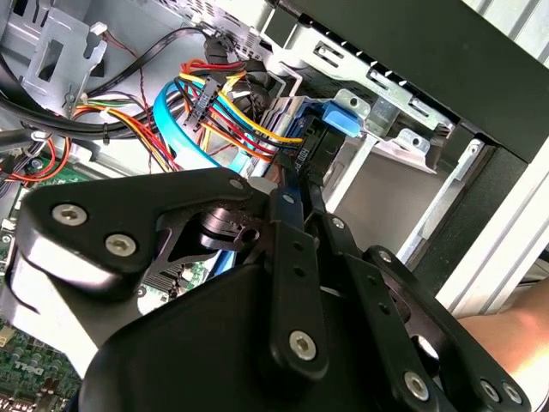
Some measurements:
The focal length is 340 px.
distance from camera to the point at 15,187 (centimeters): 27.8
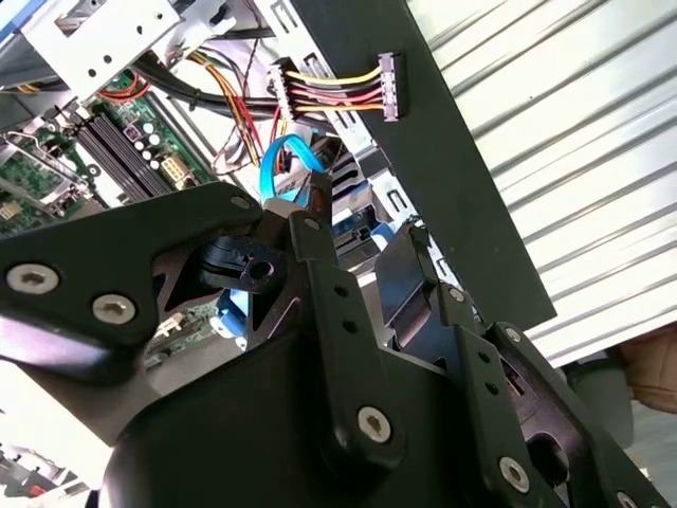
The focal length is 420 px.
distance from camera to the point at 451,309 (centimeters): 11.6
